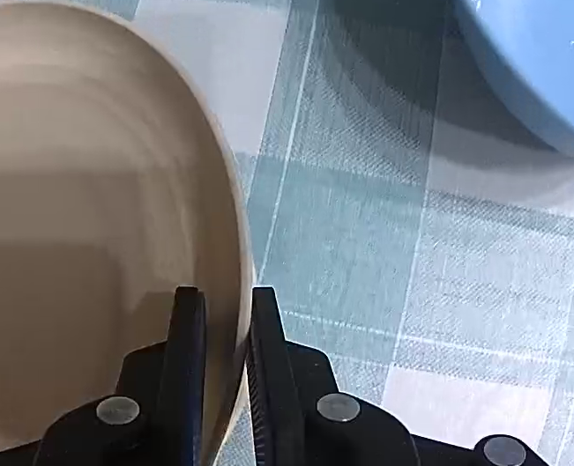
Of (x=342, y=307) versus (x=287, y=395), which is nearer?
(x=287, y=395)

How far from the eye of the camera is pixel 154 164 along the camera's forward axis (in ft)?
0.519

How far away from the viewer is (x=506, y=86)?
0.165 metres

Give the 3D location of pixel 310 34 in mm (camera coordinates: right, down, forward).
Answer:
(12, -91, 239)

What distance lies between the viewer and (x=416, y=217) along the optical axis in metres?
0.226

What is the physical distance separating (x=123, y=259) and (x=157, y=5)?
0.492 ft

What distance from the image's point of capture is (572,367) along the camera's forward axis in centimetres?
21.3

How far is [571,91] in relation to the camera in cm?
22.6

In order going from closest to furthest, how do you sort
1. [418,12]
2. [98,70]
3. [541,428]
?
[98,70]
[541,428]
[418,12]

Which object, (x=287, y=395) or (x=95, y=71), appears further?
(x=95, y=71)

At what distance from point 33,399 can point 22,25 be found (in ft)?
0.409

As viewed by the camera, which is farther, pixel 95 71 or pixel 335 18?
pixel 335 18

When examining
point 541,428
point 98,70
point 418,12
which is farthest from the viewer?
point 418,12

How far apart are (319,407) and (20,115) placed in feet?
0.471

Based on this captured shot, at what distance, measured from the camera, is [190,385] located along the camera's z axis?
91mm

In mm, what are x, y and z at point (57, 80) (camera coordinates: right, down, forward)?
(-76, -50, 163)

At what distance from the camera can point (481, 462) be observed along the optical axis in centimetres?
7.4

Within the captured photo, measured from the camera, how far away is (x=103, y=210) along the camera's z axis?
16.3 centimetres

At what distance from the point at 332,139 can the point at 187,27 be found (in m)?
0.090

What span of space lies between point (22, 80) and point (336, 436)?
15.4 cm

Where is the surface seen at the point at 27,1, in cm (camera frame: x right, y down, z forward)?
(-8.4, -7.6, 15.2)

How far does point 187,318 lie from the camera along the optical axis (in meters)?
0.109

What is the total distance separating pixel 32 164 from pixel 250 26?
12.6 cm
